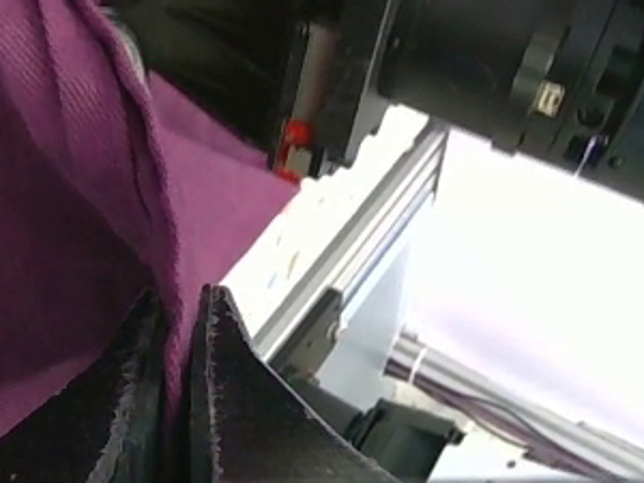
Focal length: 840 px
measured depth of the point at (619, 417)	85 centimetres.
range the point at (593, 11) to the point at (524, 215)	59 centimetres.
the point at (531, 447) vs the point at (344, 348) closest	The point at (344, 348).
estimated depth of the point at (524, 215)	76 centimetres.
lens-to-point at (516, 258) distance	80 centimetres.
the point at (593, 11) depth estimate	19 centimetres.
